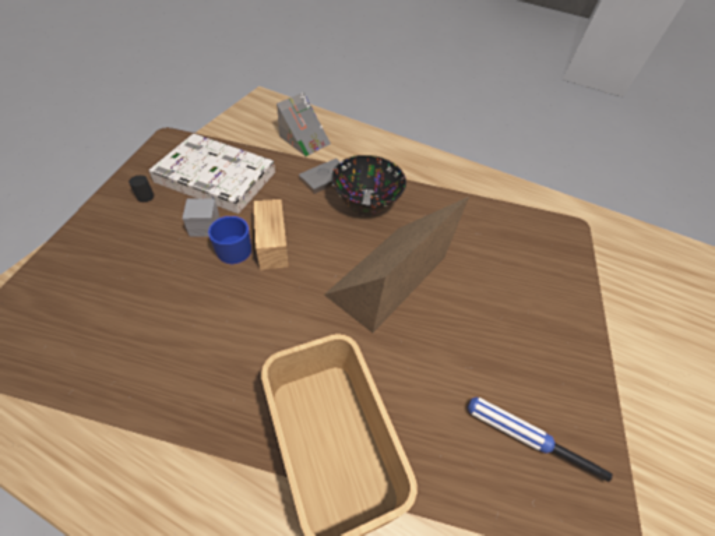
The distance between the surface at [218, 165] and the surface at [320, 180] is 13.3 cm.
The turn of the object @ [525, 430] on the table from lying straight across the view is 28 degrees.
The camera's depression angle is 52 degrees.
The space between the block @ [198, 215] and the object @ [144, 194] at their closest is 6.3 cm.
